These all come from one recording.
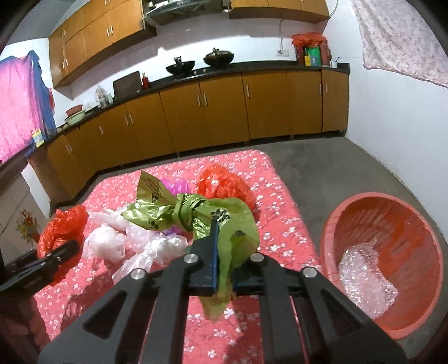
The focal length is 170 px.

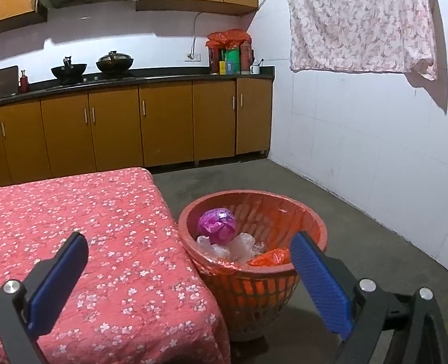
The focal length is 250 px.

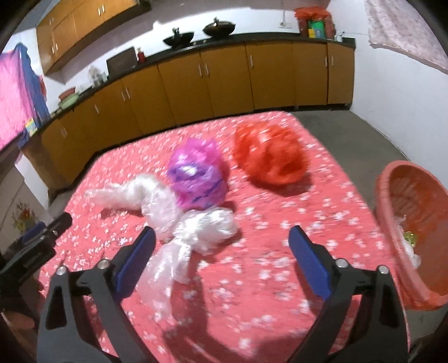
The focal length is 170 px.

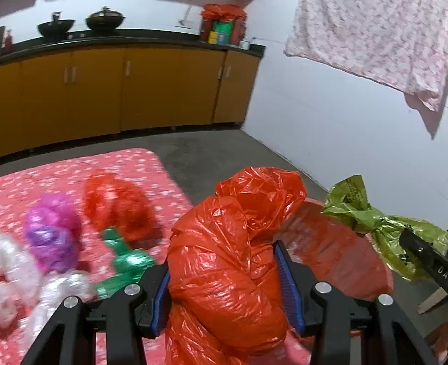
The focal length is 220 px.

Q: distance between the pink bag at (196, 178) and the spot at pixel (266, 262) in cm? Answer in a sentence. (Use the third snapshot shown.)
It comes to 10.5 centimetres.
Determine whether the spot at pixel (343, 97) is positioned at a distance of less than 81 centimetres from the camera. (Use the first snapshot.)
Nope.
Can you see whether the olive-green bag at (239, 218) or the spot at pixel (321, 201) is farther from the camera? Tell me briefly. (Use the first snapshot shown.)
Looks like the spot at pixel (321, 201).
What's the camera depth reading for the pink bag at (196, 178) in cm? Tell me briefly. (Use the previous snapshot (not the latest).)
Depth: 16.6 centimetres.
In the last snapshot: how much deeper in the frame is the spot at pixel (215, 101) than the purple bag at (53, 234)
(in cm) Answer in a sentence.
The gap is 161.4 centimetres.
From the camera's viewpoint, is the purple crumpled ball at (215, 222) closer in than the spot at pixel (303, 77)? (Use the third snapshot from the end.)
Yep.
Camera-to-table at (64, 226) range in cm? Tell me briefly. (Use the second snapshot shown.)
39.4 centimetres.
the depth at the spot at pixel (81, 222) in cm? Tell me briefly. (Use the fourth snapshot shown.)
Looks like 24.3 centimetres.
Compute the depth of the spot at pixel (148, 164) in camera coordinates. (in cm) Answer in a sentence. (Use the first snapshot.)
It's 172.1 centimetres away.
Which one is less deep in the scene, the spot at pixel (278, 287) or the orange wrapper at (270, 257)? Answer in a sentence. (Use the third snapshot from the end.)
I'd say the spot at pixel (278, 287).
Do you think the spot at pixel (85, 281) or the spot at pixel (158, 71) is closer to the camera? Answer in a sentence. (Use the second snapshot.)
The spot at pixel (85, 281) is the nearer one.
